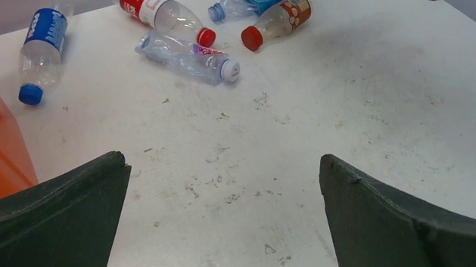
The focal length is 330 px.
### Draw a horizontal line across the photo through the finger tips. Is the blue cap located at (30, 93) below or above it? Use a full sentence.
In the photo, the blue cap located at (30, 93) is above the finger tips.

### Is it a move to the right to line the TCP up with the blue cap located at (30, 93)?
No

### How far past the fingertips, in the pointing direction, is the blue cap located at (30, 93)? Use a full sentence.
Depth-wise, along the approach, the blue cap located at (30, 93) lies in front of the fingers by 25 centimetres.

